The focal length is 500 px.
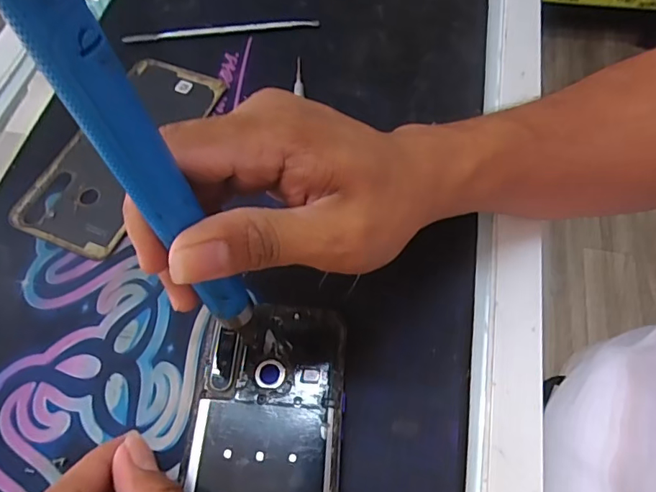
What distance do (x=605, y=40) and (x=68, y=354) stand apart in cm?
209.4

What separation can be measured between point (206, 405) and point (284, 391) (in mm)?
38

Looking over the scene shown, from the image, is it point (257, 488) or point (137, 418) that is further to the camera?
point (137, 418)

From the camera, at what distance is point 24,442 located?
0.804 feet

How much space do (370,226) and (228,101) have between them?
202mm

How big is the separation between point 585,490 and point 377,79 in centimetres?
28.7

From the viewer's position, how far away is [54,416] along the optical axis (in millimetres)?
251

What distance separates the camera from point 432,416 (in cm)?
24.9

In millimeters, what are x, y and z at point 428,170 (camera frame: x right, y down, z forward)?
(44, -33, 222)

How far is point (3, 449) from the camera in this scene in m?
0.244

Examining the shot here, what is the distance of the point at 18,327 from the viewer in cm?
27.3

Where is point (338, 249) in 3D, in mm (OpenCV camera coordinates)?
(4, 1, 189)

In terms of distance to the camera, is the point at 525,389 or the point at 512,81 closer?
the point at 525,389

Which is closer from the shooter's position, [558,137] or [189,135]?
[189,135]

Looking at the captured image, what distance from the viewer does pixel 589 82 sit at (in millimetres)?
295

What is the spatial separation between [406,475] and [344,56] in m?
0.281

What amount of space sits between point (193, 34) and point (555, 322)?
124.0cm

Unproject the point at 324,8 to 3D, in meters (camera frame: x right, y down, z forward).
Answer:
(-0.003, -0.186, 0.395)

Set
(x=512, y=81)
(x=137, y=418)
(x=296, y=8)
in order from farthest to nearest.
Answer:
(x=296, y=8)
(x=512, y=81)
(x=137, y=418)

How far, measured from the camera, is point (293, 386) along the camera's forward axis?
24.7 cm

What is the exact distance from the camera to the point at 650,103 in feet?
0.894

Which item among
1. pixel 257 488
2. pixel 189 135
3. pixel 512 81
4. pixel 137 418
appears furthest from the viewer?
pixel 512 81

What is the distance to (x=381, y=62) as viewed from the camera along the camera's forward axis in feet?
1.207
